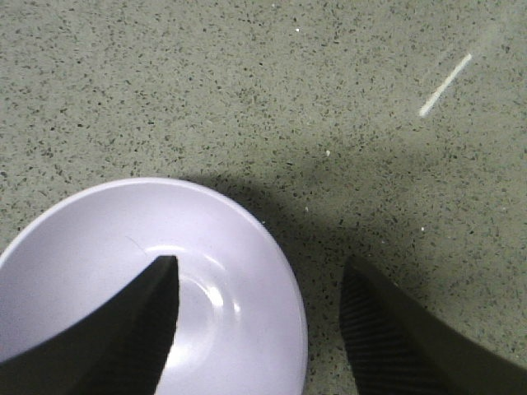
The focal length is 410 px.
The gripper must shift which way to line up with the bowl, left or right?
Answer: left
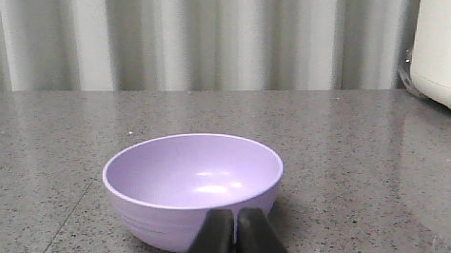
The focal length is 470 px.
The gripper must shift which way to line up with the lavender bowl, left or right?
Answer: left
